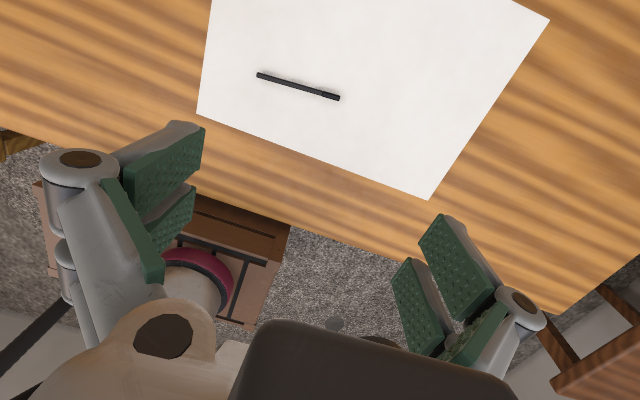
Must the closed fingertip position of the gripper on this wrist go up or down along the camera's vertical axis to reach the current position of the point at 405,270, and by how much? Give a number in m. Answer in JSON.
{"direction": "down", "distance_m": 0.029}

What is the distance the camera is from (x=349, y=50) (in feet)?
1.542

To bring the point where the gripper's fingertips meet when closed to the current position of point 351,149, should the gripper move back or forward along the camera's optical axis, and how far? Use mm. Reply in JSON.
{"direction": "forward", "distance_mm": 422}

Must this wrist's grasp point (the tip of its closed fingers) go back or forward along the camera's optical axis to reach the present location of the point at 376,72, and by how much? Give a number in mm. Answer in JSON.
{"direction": "forward", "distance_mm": 349}

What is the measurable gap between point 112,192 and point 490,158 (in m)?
0.633

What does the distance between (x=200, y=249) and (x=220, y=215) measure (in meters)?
0.095

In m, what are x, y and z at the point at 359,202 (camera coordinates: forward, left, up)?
(0.621, -0.090, -0.006)

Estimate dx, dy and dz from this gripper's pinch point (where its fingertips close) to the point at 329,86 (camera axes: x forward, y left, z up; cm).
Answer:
(36.5, -2.2, 21.6)

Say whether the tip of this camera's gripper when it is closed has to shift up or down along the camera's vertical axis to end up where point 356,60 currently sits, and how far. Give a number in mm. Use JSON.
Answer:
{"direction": "up", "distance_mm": 252}

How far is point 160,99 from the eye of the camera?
0.532 meters

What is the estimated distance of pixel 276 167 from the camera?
590 mm

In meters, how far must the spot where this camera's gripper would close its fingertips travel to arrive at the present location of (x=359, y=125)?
0.433

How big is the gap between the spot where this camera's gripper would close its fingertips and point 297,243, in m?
1.539

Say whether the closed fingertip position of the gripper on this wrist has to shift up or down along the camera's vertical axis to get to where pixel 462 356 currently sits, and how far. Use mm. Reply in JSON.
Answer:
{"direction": "down", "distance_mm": 30}

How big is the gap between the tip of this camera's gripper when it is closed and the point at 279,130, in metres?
0.443

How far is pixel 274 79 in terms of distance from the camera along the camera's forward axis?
0.491m

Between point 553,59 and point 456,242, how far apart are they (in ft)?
1.802

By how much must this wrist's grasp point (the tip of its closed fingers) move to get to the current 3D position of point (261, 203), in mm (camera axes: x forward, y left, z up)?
(502, 133, 0)

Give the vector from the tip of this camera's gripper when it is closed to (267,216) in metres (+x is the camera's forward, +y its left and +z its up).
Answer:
(0.521, 0.122, -0.032)

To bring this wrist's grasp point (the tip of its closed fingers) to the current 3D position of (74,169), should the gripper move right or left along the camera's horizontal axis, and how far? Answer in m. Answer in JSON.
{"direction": "left", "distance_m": 0.056}
